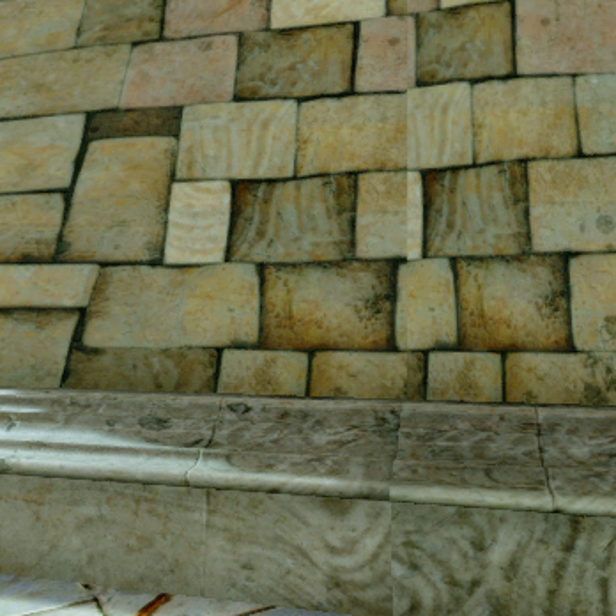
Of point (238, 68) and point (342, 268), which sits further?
point (238, 68)

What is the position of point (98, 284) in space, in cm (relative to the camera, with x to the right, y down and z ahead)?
(-80, -11, 228)

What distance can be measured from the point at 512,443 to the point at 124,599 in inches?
44.5

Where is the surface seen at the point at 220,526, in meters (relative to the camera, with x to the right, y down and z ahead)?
(-0.23, 0.58, 1.71)

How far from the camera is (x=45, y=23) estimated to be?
2578mm

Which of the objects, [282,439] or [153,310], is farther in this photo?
[153,310]

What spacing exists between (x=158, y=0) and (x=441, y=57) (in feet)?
4.32

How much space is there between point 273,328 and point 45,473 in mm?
792

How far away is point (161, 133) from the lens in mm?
2296

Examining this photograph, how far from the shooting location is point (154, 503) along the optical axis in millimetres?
1769

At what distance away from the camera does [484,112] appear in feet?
6.23

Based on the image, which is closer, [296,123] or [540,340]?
[540,340]

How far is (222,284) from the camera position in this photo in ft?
6.97

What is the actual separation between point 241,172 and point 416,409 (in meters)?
1.10

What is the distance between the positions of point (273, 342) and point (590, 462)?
1.05m

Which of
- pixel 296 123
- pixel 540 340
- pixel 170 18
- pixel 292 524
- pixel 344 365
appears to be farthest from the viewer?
pixel 170 18

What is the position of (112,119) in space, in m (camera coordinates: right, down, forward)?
(-0.82, -0.81, 2.38)

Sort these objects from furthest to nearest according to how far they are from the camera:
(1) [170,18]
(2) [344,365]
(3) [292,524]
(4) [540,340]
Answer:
(1) [170,18] → (2) [344,365] → (4) [540,340] → (3) [292,524]

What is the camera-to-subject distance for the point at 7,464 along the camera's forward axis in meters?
1.89

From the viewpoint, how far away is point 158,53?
2.36 metres

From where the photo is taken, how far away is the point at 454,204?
6.22 feet

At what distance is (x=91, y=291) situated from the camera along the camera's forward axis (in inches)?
90.1

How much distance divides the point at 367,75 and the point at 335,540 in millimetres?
1566
